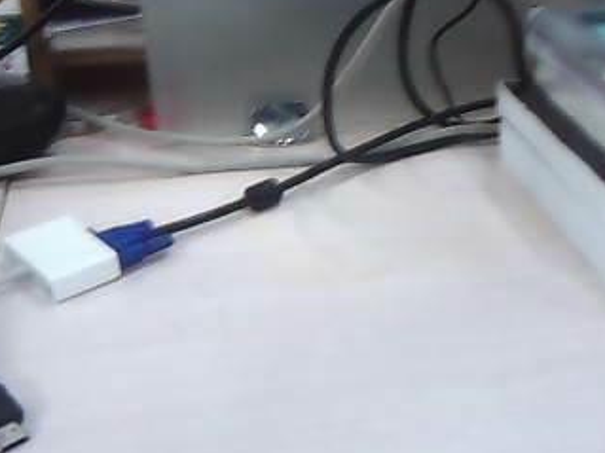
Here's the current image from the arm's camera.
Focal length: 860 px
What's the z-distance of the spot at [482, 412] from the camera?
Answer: 35.8 centimetres
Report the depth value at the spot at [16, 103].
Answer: 56.8 centimetres
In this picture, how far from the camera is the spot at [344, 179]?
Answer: 55.9 centimetres
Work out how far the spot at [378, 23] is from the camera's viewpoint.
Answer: 56.0 centimetres
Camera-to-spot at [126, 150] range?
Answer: 59.6 centimetres
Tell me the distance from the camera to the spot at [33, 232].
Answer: 47.2 centimetres
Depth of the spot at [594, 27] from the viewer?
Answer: 50.2 centimetres
